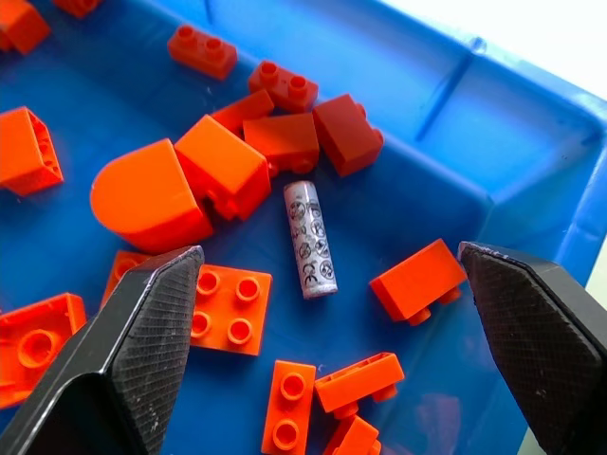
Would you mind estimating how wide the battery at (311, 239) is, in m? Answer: 0.014 m.
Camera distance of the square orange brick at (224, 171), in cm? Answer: 14.2 cm.
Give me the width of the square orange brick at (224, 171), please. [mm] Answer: 42 mm.
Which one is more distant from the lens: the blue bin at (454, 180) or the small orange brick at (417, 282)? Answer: The blue bin.
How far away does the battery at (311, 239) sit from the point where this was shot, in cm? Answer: 15.0 cm.
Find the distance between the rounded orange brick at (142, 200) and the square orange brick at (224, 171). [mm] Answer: 31 mm.
